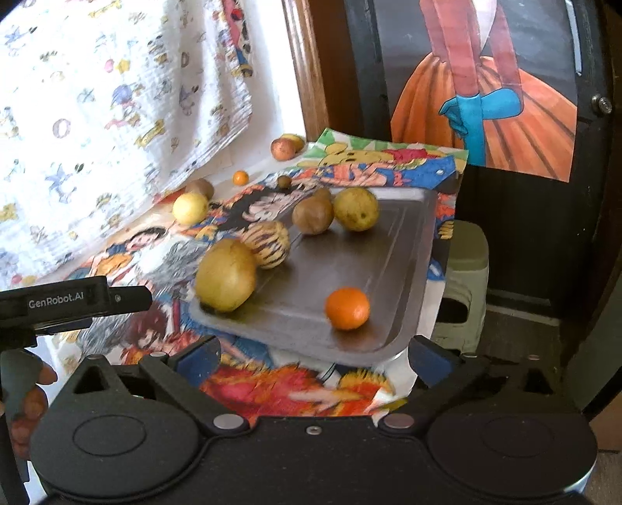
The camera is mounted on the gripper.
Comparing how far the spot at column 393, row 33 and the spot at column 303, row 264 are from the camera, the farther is the spot at column 393, row 33.
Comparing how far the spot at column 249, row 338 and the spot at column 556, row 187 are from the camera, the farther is the spot at column 556, row 187.
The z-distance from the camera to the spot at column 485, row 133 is 0.671 m.
